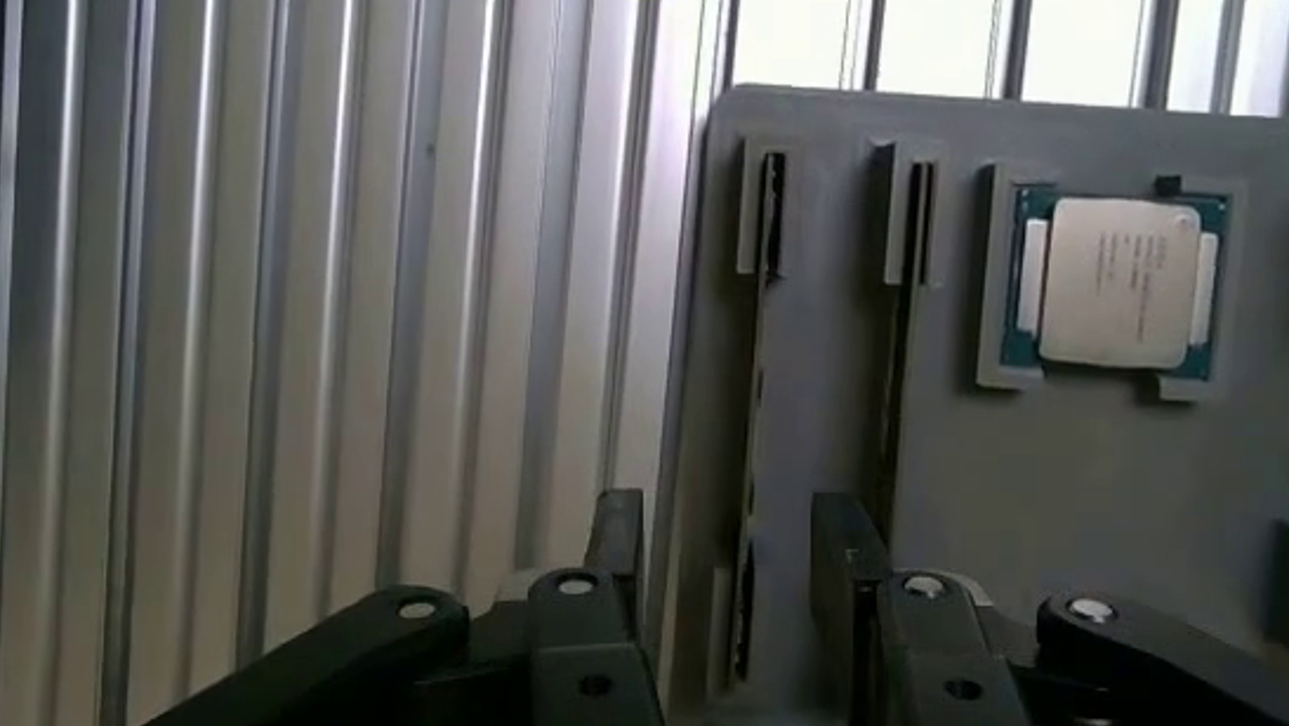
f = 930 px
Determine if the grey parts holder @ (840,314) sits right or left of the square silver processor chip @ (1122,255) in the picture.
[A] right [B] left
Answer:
[B] left
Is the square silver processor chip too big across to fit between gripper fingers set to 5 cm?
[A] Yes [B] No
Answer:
[B] No
